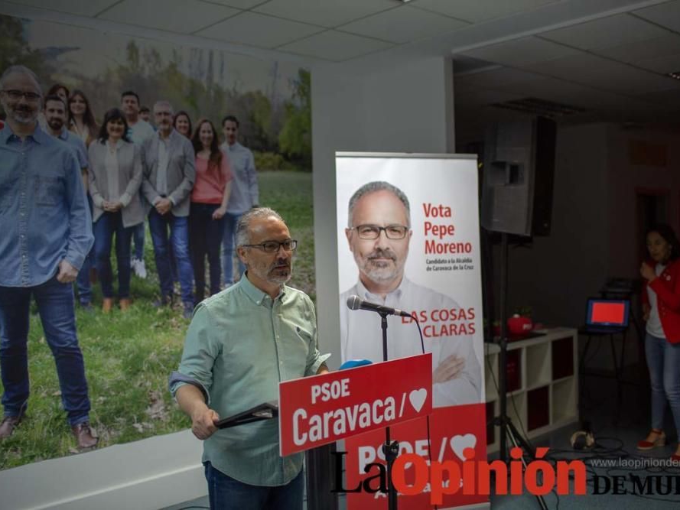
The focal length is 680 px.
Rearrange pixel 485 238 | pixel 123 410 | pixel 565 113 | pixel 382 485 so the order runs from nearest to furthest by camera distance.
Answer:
pixel 382 485
pixel 123 410
pixel 485 238
pixel 565 113

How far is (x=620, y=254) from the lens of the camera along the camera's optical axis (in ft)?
25.5

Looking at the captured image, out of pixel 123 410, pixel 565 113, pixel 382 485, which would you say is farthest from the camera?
pixel 565 113

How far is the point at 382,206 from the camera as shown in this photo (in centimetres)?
378

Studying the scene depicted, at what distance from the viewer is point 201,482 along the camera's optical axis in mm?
4366

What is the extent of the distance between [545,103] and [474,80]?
138 centimetres

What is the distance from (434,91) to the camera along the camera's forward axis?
476 cm

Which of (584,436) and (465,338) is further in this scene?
(584,436)

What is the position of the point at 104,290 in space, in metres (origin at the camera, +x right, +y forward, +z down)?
(-1.39, 4.03, 0.21)

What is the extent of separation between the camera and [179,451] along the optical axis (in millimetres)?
4279

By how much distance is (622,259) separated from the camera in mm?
7800

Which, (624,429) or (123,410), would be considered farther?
(624,429)

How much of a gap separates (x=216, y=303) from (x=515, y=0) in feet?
8.05

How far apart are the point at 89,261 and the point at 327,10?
1.97 metres

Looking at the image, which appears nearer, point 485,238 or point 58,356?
point 58,356

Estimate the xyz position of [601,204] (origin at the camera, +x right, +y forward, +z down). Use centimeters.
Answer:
(297, 761, -57)

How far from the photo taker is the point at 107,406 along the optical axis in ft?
13.1

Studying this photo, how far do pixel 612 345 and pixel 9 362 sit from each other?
524 cm

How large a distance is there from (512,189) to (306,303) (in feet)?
7.16

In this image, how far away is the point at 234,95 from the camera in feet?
15.0

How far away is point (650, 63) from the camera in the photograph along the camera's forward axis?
497 cm

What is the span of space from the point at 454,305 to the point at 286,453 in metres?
2.30

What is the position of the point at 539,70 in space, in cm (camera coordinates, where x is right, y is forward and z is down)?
(153, 515, -141)
